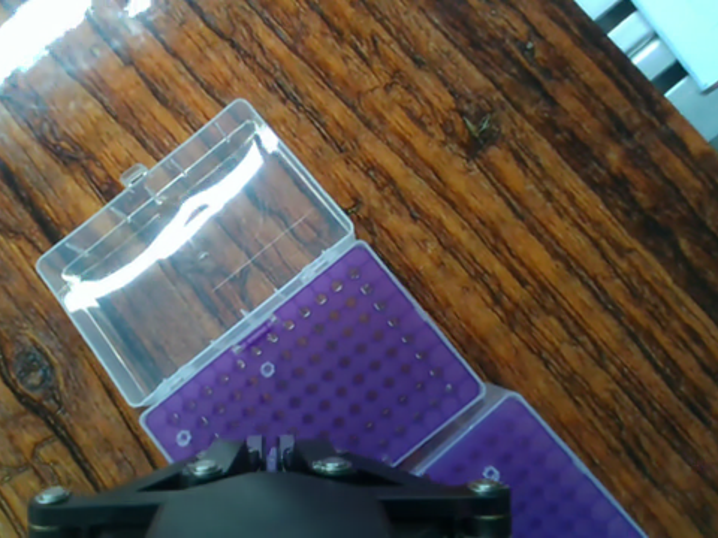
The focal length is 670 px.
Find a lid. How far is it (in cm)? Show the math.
Position in the image: (166, 274)
Opposite edges: (87, 339), (297, 159)
Apparent span = √((297 − 87)² + (339 − 159)²) = 277 px
Actual span ≈ 13.6 cm
Depth = focal length × actual span ÷ apparent span = 670 × 13.6 ÷ 277 = 32.9 cm
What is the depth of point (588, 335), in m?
0.319
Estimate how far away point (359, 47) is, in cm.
33.5
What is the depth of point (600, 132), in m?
0.325
